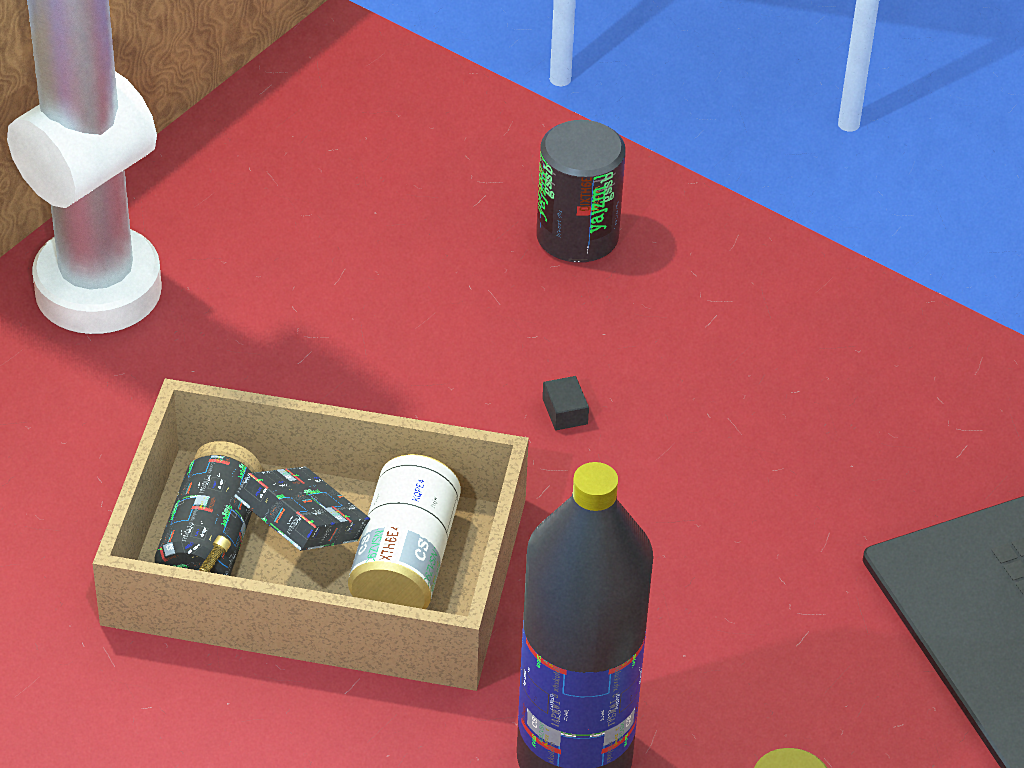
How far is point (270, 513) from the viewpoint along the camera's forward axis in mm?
2136

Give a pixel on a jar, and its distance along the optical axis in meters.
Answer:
(208, 509), 2.190 meters

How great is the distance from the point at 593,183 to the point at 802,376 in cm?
24.4

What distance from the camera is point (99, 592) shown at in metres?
2.158

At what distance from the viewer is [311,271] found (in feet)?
8.099

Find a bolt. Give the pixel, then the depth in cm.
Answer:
(215, 552), 216.1 cm

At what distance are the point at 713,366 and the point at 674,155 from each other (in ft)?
3.945

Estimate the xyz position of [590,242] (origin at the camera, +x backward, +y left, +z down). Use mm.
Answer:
(-2465, -69, -124)

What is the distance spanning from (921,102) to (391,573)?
5.611 ft

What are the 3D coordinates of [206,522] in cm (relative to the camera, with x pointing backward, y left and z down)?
(-218.2, 23.8, 10.8)

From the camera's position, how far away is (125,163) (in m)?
2.310

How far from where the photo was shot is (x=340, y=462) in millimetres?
2286

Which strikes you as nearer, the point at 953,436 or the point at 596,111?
the point at 953,436

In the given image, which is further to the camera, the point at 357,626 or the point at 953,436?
the point at 953,436

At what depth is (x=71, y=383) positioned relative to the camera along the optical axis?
2366 mm

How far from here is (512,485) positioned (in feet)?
7.221

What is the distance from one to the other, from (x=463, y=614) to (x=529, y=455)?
0.593 ft

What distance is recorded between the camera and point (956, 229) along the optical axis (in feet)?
11.458

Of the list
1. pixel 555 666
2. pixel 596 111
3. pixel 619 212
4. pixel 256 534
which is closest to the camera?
pixel 555 666
